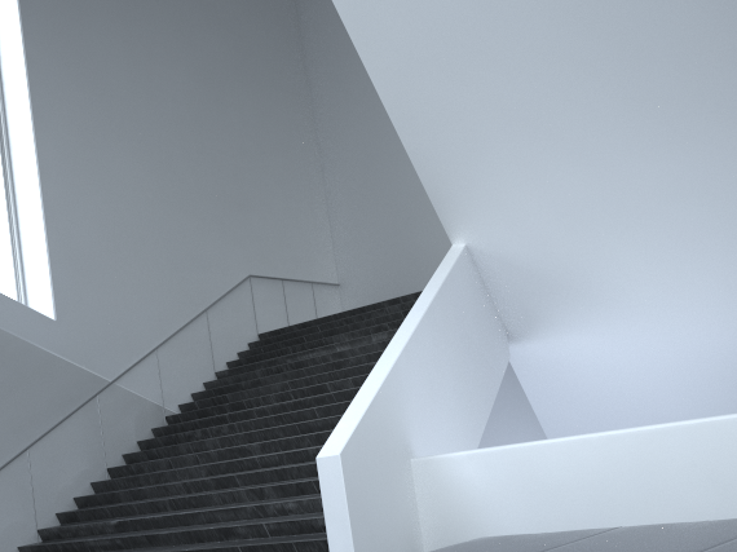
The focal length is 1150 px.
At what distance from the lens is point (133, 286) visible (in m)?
18.3

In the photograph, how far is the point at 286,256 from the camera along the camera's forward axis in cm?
2261

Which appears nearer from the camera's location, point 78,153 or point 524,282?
point 524,282

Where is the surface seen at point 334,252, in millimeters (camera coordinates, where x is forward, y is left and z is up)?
(24375, 720, 492)

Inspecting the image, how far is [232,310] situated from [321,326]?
1965mm

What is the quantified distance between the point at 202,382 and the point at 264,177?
16.0ft

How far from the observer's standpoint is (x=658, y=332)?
14750 millimetres

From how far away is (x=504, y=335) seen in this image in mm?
16501

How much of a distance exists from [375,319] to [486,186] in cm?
475

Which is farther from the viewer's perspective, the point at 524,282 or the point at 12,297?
the point at 12,297

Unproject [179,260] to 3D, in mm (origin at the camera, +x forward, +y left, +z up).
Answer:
(19489, 3188, 259)

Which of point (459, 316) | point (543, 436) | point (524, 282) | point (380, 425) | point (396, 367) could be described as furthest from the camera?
point (543, 436)

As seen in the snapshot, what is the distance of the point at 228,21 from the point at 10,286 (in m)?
8.00

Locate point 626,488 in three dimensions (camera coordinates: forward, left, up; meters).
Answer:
(9.63, -2.19, -1.80)

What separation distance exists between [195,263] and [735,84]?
447 inches

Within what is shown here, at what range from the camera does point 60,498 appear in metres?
16.0

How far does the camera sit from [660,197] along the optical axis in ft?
41.0

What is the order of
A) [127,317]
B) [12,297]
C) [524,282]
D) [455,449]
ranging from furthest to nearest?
[127,317] > [12,297] > [524,282] > [455,449]

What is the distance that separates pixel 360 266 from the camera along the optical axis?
78.3 feet

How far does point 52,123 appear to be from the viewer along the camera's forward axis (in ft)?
57.0

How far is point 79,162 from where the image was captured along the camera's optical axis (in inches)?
698

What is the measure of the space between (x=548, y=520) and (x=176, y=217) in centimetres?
1112

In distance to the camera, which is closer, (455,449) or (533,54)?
(533,54)
